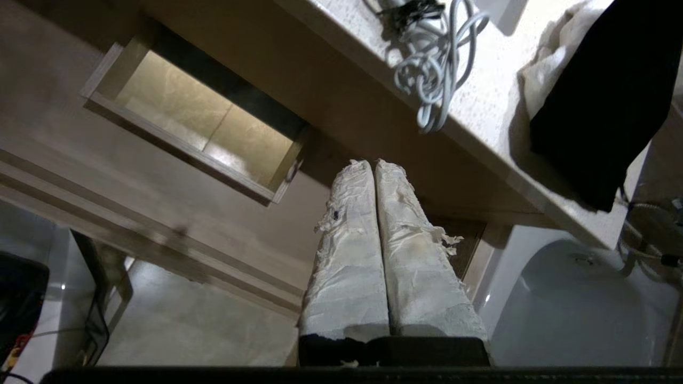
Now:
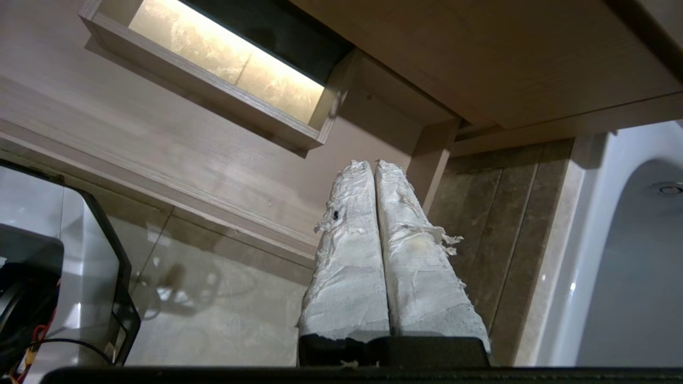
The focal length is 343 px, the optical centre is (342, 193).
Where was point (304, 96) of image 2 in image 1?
[273, 150]
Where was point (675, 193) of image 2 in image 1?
[587, 264]
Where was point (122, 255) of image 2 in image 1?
[99, 279]
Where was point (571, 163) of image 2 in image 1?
[482, 242]
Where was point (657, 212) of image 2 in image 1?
[577, 275]
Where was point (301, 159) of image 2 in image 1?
[263, 207]
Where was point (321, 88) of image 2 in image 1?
[290, 143]
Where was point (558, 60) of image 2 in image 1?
[454, 176]
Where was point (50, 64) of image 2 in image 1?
[53, 120]
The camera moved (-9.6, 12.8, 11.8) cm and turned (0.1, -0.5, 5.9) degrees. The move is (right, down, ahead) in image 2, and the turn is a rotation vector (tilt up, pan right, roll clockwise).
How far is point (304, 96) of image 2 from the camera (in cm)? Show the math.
Same point in image 1: (273, 150)
Lens distortion: small
Without the rotation = (273, 150) rotated by (-0.1, 0.5, -5.9) degrees = (272, 158)
Parallax in y = 158 - 96 = 62 px
Pixels from centre = 158 - 193 = -35 px
Depth = (focal length · move down - pixels from centre · move ahead) / parallax = (343 · 12.8 - (-35) · 11.8) / 62 = (4390.4 - (-413)) / 62 = 4803.4 / 62 = 77.5 cm
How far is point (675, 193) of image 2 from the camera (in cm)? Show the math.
Same point in image 1: (587, 264)
Lens distortion: small
Without the rotation = (587, 264) rotated by (-0.1, 0.5, -5.9) degrees = (598, 239)
Parallax in x = 598 - 675 = -77 px
Pixels from centre = 598 - 342 = 256 px
Depth = (focal length · move right - pixels from centre · move ahead) / parallax = (343 · (-9.6) - 256 · 11.8) / (-77) = (-3292.8 - 3020.8) / (-77) = -6313.6 / (-77) = 82.0 cm
